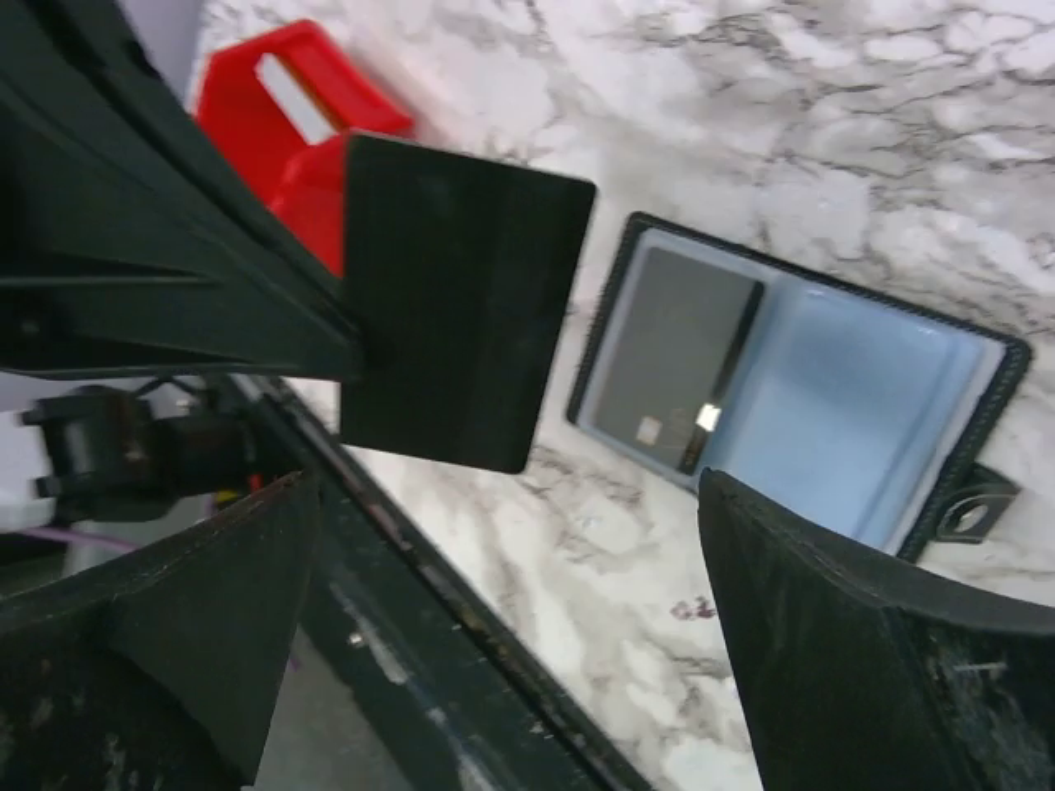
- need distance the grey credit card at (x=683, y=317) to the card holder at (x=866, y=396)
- ~7.6 centimetres
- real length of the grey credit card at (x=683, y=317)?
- ~8.5 centimetres
